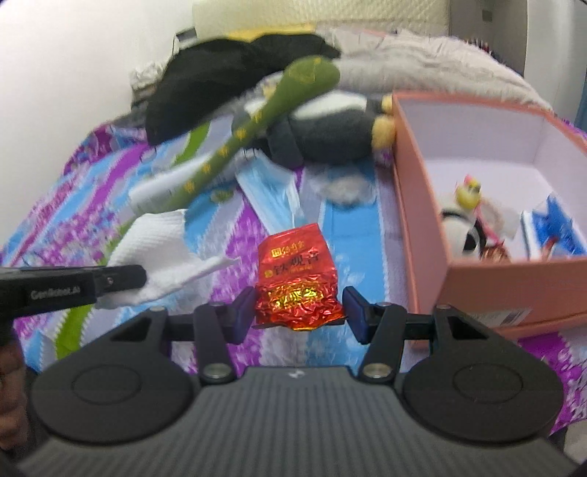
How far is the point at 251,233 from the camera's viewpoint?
353 millimetres

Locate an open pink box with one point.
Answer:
(415, 176)

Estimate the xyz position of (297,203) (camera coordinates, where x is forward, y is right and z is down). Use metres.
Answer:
(0.331, 0.000, -0.029)

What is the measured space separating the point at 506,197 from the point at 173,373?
0.447 m

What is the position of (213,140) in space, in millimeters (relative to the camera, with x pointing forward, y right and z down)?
(583, -192, -199)

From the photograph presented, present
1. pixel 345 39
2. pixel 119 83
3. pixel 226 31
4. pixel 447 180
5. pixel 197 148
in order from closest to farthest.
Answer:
1. pixel 447 180
2. pixel 197 148
3. pixel 345 39
4. pixel 119 83
5. pixel 226 31

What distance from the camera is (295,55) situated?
0.664 m

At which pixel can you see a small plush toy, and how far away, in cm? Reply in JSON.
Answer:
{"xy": [468, 196], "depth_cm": 23.9}

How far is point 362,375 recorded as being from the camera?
0.184 feet

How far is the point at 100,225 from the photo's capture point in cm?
42.5

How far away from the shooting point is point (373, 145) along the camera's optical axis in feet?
1.169

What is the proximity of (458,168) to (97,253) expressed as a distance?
0.608 m

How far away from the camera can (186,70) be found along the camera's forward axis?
1.940 ft

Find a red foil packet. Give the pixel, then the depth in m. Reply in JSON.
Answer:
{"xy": [294, 272], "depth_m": 0.155}

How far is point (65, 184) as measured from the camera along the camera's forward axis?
0.599m

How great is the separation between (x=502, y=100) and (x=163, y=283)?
0.865 metres

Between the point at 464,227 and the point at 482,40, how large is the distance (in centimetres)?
213.5

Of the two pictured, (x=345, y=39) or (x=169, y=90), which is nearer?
(x=169, y=90)

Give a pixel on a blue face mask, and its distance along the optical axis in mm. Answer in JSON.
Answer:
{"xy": [272, 191], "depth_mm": 403}

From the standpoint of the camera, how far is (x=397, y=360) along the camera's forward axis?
0.197 ft

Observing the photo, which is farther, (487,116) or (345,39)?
(345,39)
